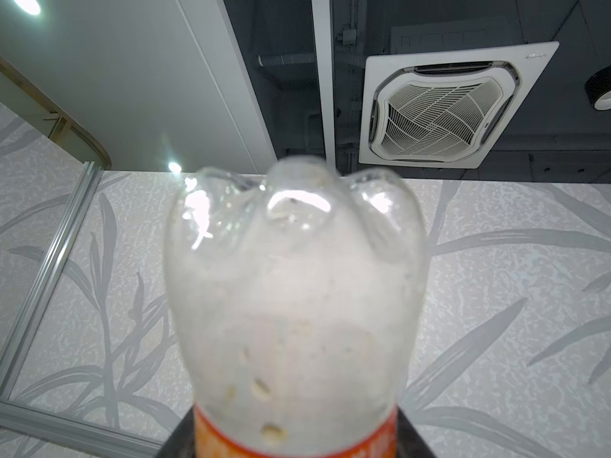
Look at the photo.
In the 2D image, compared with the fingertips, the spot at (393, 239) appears higher.
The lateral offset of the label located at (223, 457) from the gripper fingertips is 16 mm left.
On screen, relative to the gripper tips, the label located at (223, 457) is lower.
